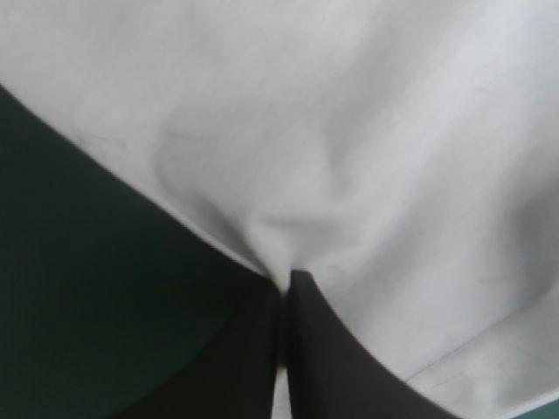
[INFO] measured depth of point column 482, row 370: 12.2 centimeters
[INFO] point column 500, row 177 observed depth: 10.9 centimeters
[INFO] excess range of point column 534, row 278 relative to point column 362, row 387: 4.9 centimeters
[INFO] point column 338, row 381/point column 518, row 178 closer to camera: point column 338, row 381
